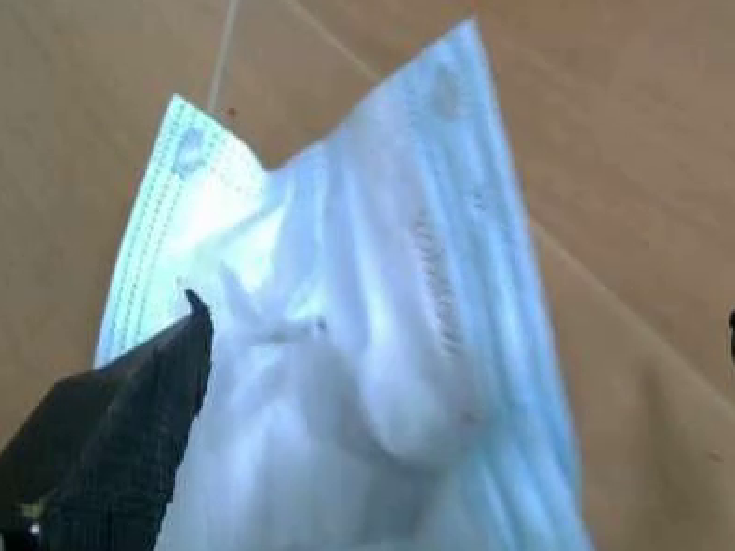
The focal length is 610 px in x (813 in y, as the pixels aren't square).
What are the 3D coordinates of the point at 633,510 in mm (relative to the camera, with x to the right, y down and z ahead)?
(65, 43, 140)

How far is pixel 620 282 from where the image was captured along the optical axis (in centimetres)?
16.7

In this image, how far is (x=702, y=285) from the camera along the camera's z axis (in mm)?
163

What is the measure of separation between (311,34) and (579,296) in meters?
0.123

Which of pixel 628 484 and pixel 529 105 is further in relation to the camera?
pixel 529 105

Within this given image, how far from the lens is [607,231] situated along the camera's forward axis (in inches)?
6.87

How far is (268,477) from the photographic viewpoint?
142mm

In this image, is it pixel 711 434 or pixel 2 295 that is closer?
pixel 711 434

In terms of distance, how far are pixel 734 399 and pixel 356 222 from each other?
10.3 centimetres

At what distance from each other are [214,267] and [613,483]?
10.8cm

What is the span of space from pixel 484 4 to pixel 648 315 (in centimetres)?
10.9

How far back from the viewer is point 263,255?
0.154 meters

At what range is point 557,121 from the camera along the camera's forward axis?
0.195 m

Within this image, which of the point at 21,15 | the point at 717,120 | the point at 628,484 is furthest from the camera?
the point at 21,15

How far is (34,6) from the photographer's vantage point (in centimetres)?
25.7

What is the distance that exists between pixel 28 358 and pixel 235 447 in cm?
8.0

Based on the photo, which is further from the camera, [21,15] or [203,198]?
[21,15]

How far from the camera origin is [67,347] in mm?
184

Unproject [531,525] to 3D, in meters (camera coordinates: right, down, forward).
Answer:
(0.036, 0.042, 0.129)

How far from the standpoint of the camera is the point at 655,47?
0.666ft

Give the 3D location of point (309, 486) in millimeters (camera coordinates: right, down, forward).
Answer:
(-13, 37, 140)

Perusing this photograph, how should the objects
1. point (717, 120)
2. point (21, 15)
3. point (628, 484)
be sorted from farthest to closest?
point (21, 15)
point (717, 120)
point (628, 484)
